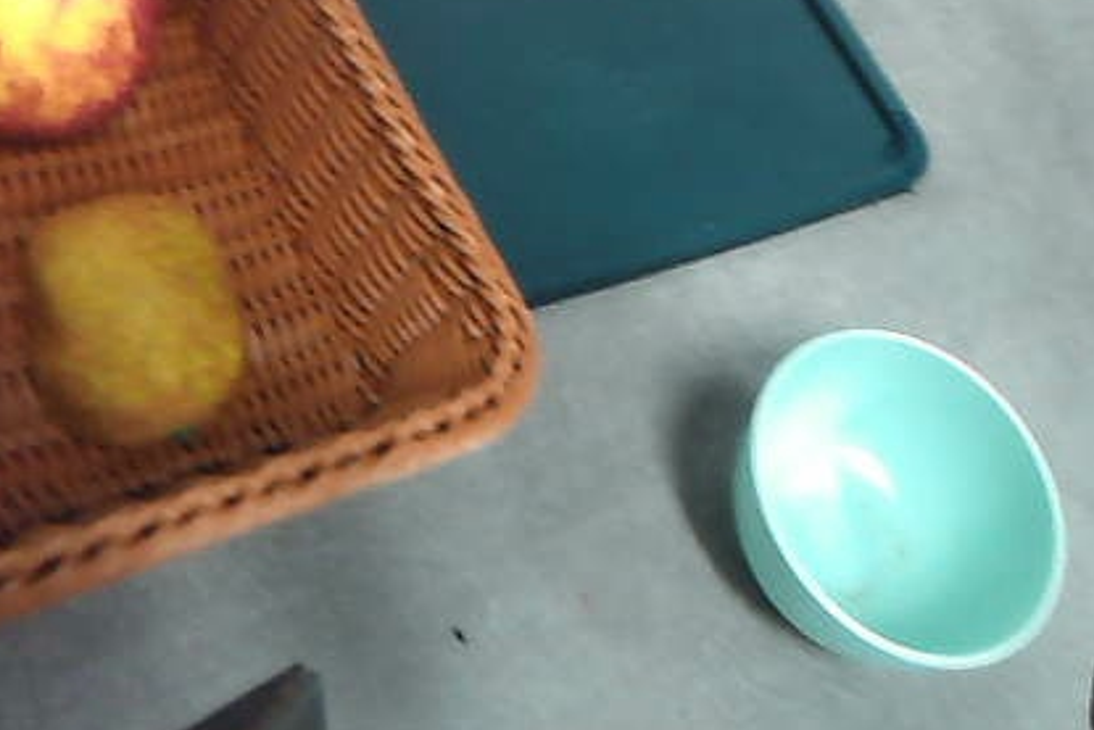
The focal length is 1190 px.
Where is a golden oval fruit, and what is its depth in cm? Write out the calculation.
Position in the image: (133, 320)
Edges: (95, 200), (167, 437)
Size in pixels = sqrt((167 - 95)**2 + (437 - 200)**2) = 248 px
True size ~ 6.6 cm
Distance from the camera = focal length * true size / size in pixels = 1190 * 6.6 / 248 = 31.7 cm
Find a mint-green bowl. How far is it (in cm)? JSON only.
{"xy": [905, 499], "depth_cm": 45.7}
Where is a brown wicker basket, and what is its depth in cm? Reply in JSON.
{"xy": [365, 193], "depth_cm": 37.7}
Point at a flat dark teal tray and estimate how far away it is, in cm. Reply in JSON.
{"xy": [615, 88], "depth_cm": 49.6}
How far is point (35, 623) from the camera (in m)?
0.323
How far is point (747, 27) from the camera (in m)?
0.548
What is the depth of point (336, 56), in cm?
37.9
